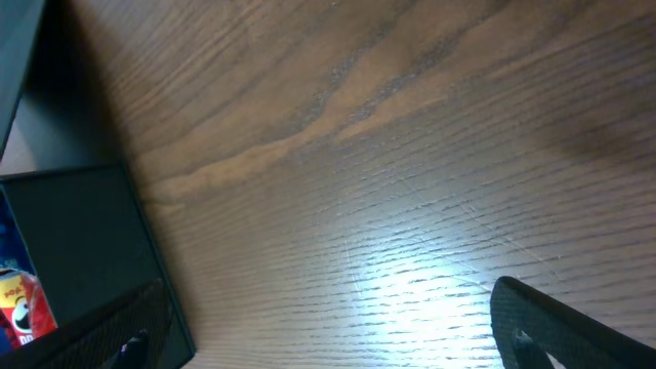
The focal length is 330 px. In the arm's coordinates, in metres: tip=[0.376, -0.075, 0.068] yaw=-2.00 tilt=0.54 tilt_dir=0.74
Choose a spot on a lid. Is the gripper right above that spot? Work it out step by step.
Lid: at (18, 26)
Where the gripper would land: (406, 221)
Offset right in the image ~ -0.368 m
Offset up in the image ~ 0.126 m
Image right, in the arm's axes = (cos(yaw), sin(yaw)) = (cos(-2.00), sin(-2.00)) = (-0.416, -0.909)
Image up, in the arm's axes = (-sin(yaw), cos(yaw)) = (0.909, -0.416)
Move = offset right * image right + offset up * image up = -0.368 * (-0.416, -0.909) + 0.126 * (0.909, -0.416) = (0.268, 0.282) m
Goal = tip + move = (0.376, -0.075) + (0.268, 0.282) = (0.644, 0.207) m
Distance to move = sqrt(0.268**2 + 0.282**2) = 0.389 m
Lined up (within 0.02 m)? 0.389 >= 0.02, so no
